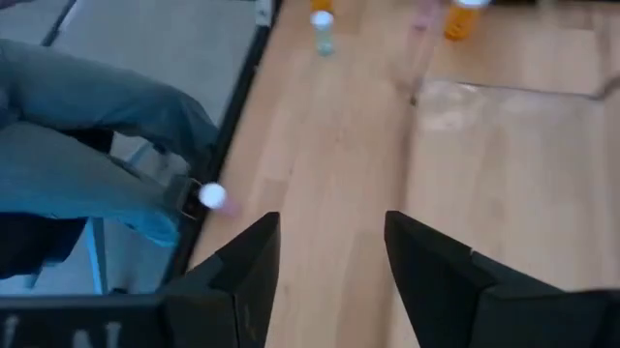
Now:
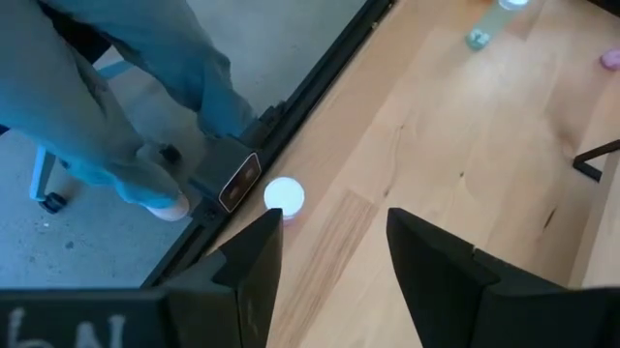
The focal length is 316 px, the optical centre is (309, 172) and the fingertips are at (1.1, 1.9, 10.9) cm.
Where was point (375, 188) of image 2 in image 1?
[283, 171]
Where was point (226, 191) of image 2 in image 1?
[185, 206]
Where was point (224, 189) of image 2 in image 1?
[183, 205]
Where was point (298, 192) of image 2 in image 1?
[221, 190]
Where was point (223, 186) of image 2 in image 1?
[181, 202]
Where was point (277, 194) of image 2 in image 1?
[210, 196]
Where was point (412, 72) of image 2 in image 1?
[289, 86]
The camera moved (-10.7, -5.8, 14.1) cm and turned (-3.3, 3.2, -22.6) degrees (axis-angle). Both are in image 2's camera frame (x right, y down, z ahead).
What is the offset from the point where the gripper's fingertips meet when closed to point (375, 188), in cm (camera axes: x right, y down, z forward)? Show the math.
Same point in image 1: (283, 171)
Lens distortion: small
Corrected for the turn = (283, 171) rotated by (3.3, -3.2, 22.6) degrees = (271, 140)
Shift in x = 271 − 375 = -104 px
Pixels from centre = 271 − 309 = -38 px
Depth = (focal length × move right − pixels from centre × move ahead) ÷ shift = (316 × (-10.7) − (-38) × 14.1) ÷ (-104) = (-3381.2 − (-535.8)) ÷ (-104) = -2845.4 ÷ (-104) = 27.4 cm
Right of the camera = (x − centre x) × depth ÷ focal length = (375 − 309) × 27.4 ÷ 316 = 5.7 cm
Down from the camera = (y − centre y) × depth ÷ focal length = (188 − 172) × 27.4 ÷ 316 = 1.4 cm
Offset = (right, down, depth) − fingertips = (5.7, 1.4, 27.4) − (1.1, 1.9, 10.9) = (4.6, -0.5, 16.5) cm
Between the fingers? no
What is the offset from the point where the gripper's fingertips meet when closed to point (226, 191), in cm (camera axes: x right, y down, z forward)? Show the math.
Same point in image 1: (185, 206)
Lens distortion: small
Corrected for the turn = (185, 206) rotated by (3.3, -3.2, 22.6) degrees = (164, 134)
Shift in x = 164 − 226 = -62 px
Pixels from centre = 164 − 309 = -145 px
Depth = (focal length × move right − pixels from centre × move ahead) ÷ shift = (316 × (-10.7) − (-145) × 14.1) ÷ (-62) = (-3381.2 − (-2044.5)) ÷ (-62) = -1336.7 ÷ (-62) = 21.6 cm
Right of the camera = (x − centre x) × depth ÷ focal length = (226 − 309) × 21.6 ÷ 316 = -5.7 cm
Down from the camera = (y − centre y) × depth ÷ focal length = (191 − 172) × 21.6 ÷ 316 = 1.3 cm
Offset = (right, down, depth) − fingertips = (-5.7, 1.3, 21.6) − (1.1, 1.9, 10.9) = (-6.8, -0.6, 10.7) cm
Between the fingers? no
